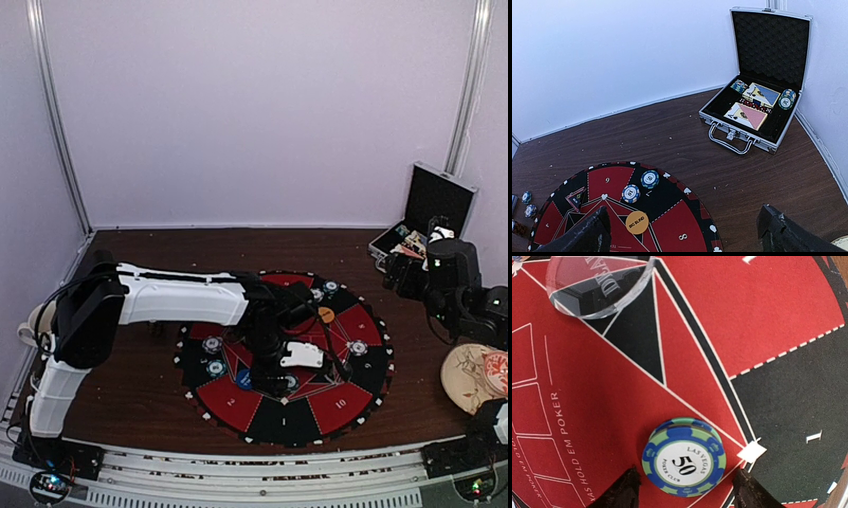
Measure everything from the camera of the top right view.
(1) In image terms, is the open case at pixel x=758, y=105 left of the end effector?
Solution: no
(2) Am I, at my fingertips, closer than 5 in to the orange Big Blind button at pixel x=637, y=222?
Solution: no
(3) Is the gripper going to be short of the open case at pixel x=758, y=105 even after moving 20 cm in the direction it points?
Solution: yes
